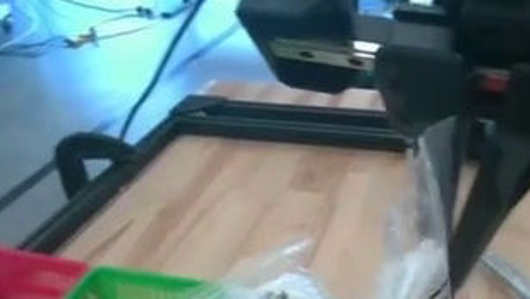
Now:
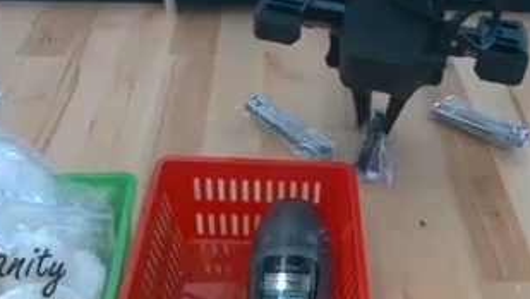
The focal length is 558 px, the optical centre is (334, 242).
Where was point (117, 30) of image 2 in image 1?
[365, 174]
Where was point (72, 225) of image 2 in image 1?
out of view
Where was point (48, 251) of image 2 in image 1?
out of view
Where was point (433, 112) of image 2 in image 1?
out of view
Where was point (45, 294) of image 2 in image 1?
out of view
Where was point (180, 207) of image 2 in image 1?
out of view
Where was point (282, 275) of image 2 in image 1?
out of view
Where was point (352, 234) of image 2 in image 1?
out of view
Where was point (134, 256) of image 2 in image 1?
out of view
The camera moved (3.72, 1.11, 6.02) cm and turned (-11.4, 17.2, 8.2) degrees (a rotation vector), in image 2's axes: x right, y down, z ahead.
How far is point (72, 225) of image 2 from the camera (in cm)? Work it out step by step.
In image 1: out of view, so can't triangulate
Estimated depth ≈ 25.5 cm
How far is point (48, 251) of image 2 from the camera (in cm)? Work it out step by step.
In image 1: out of view, so can't triangulate
Estimated depth ≈ 23.6 cm
